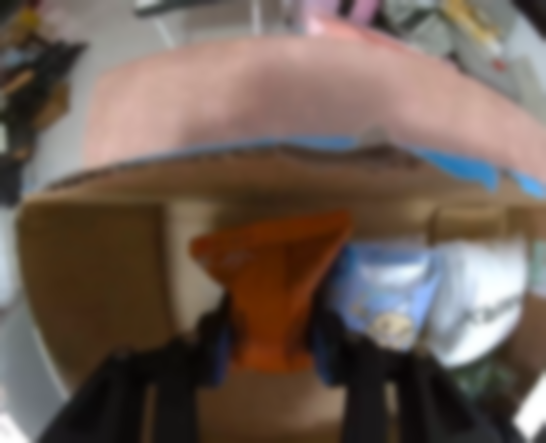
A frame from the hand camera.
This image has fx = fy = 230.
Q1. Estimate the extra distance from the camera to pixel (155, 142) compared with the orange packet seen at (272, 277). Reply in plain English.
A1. Roughly 2.0 inches farther from the camera.

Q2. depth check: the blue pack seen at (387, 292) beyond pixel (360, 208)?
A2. No.

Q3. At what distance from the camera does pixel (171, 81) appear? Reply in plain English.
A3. 5.5 inches from the camera.

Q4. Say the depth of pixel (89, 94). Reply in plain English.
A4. Approximately 5.5 inches.

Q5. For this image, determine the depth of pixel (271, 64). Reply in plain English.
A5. It's about 5.5 inches away.

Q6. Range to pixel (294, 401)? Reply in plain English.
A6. Approximately 6.2 inches.

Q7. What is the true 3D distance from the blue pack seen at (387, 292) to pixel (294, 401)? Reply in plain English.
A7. I get 5.2 inches.

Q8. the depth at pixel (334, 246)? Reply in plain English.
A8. I'd estimate 3.8 inches.

